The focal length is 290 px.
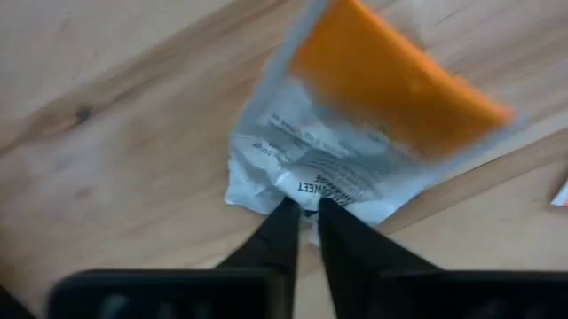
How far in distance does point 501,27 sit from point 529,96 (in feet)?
0.072

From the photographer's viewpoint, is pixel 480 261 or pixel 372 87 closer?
pixel 372 87

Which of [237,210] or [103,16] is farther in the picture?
[237,210]

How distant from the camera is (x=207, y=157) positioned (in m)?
0.086

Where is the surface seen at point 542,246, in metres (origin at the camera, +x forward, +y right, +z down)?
(0.096, 0.087, 0.029)

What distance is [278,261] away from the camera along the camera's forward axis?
0.199 feet

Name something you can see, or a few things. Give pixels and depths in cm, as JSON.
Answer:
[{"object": "white-and-orange sachet", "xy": [356, 133], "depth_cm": 8.3}]

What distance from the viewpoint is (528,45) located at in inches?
3.00

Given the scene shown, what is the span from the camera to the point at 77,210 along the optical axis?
92 mm

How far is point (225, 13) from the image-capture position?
0.072 meters

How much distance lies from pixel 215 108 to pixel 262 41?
0.022 metres

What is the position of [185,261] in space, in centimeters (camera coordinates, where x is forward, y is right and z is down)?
(10.0, -3.5, 3.5)

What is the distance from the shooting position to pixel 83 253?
0.098 meters

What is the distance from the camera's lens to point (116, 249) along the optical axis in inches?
3.84

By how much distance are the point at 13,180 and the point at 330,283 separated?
0.102 metres

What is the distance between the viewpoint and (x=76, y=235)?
0.095 meters

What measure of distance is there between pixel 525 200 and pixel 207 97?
103 mm
